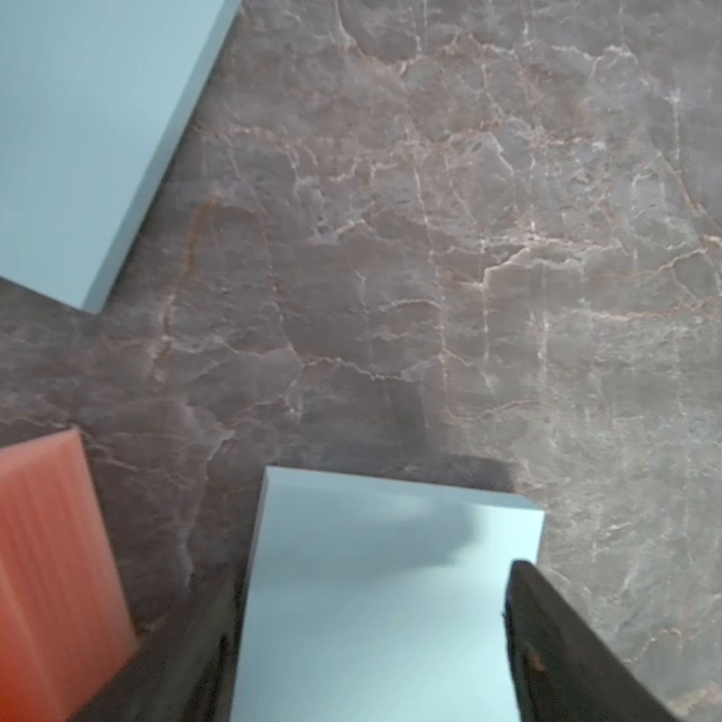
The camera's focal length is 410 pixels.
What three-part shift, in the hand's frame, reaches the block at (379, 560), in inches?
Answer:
right: 0.2 in; up: 0.1 in; forward: 0.2 in
